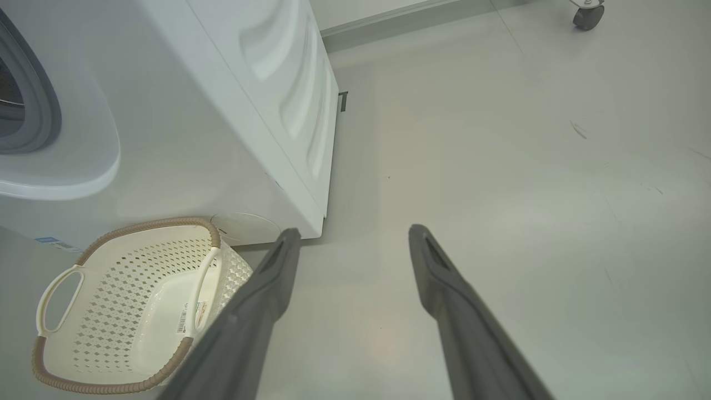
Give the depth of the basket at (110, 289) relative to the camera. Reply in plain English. From the look of it, the basket at (110, 289) is 44.6 centimetres from the camera.
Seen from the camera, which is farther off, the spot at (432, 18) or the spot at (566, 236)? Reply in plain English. Between the spot at (432, 18) and the spot at (566, 236), the object deeper in the scene is the spot at (432, 18).
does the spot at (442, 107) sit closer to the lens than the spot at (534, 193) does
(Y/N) N.
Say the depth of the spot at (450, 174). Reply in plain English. The spot at (450, 174) has a depth from the camera of 47.5 centimetres.
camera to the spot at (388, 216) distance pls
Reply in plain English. From where the picture was taken, the spot at (388, 216) is about 46.1 centimetres away.
